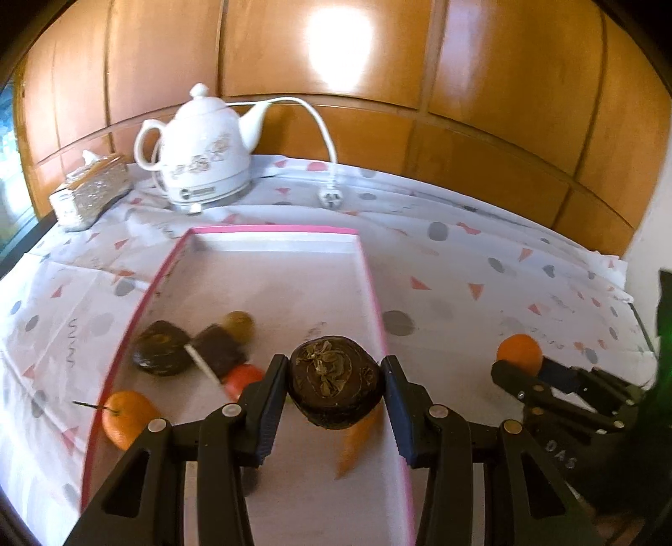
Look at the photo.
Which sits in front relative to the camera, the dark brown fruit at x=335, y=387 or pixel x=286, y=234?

The dark brown fruit at x=335, y=387

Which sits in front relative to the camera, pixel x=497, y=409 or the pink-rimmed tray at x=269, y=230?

Pixel x=497, y=409

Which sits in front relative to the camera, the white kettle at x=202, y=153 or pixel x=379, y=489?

Pixel x=379, y=489

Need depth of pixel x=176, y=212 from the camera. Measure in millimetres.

About 337 mm

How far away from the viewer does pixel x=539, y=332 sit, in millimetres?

About 238 mm

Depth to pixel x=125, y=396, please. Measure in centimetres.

About 11.0 cm

